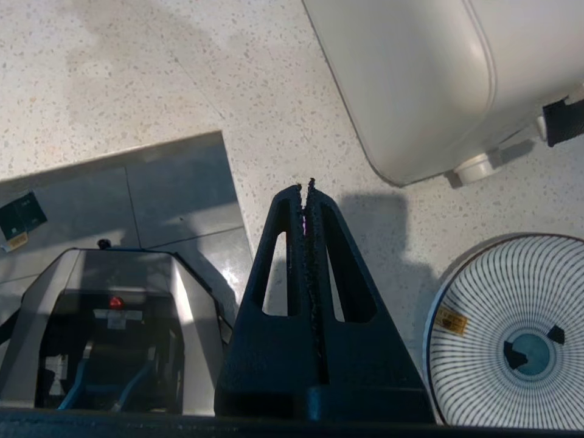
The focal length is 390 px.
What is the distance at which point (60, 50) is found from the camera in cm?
31.3

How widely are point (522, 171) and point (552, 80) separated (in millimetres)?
177

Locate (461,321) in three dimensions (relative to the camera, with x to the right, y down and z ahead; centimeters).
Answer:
(12.7, 7.7, 30.3)

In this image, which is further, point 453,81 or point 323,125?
point 323,125

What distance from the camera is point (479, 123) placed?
191mm

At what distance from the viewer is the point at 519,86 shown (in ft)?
0.567

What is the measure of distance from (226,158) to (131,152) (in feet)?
0.252

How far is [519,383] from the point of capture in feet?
0.993

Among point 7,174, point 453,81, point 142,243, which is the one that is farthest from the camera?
point 142,243

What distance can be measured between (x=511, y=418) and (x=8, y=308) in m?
1.222

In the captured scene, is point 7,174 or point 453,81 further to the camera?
point 7,174

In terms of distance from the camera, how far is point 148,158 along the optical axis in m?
0.333

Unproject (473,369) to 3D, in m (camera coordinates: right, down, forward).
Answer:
(0.134, 0.112, 0.300)

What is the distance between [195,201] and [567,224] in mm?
944

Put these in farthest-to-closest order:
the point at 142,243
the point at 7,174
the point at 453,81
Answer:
the point at 142,243
the point at 7,174
the point at 453,81

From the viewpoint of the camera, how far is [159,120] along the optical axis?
12.24 inches

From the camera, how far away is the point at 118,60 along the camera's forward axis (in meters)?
0.315

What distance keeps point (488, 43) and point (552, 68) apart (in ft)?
0.104

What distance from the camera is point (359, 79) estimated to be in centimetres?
25.6

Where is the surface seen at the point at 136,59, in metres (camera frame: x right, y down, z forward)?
(-0.128, -0.132, 0.316)

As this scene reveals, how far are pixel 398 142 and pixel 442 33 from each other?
0.246ft

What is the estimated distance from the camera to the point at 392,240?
315 millimetres
